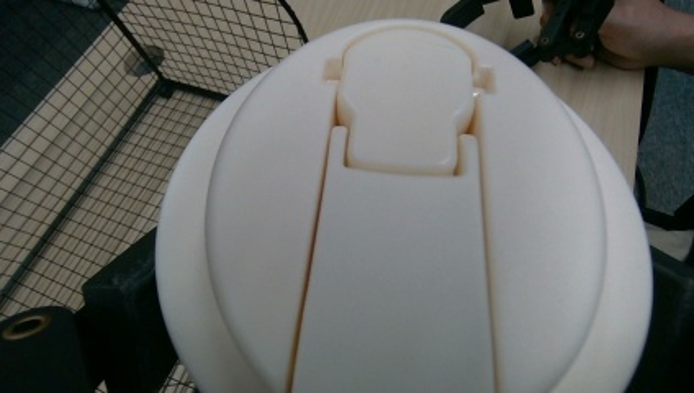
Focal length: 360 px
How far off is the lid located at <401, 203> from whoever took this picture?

approx. 5.8 centimetres

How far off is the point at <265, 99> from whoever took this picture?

approx. 7.1 centimetres

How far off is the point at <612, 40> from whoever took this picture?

approx. 29.7 centimetres

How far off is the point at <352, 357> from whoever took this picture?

approx. 4.9 centimetres

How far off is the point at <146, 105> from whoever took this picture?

approx. 38.5 centimetres

